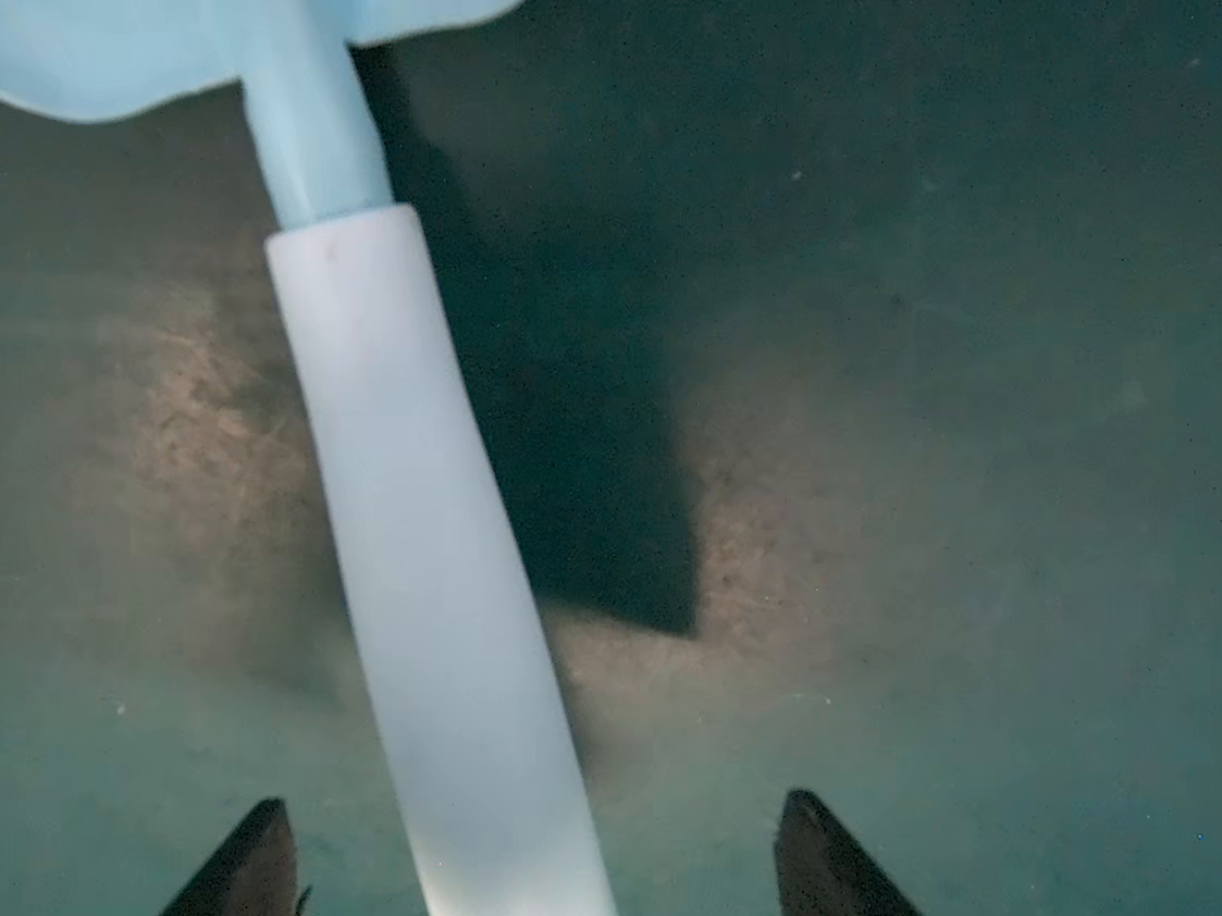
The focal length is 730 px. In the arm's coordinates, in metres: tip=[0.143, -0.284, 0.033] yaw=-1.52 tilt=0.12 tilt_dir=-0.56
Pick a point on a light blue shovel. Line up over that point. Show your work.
Light blue shovel: pixel (442, 546)
Where the gripper would land: (537, 785)
Error right in the picture ≈ -0.010 m
Error up in the picture ≈ 0.031 m
Picture right, in the arm's axes = (cos(yaw), sin(yaw)) = (cos(-1.52), sin(-1.52)) = (0.051, -0.999)
Picture up, in the arm's axes = (-sin(yaw), cos(yaw)) = (0.999, 0.051)
Move = error right * picture right + error up * picture up = -0.010 * (0.051, -0.999) + 0.031 * (0.999, 0.051) = (0.030, 0.012) m
New position = tip + move = (0.143, -0.284) + (0.030, 0.012) = (0.173, -0.272) m
Distance to move = sqrt(0.030^2 + 0.012^2) = 0.032 m
Lined up already (within 0.02 m)? 0.032 >= 0.02, so no
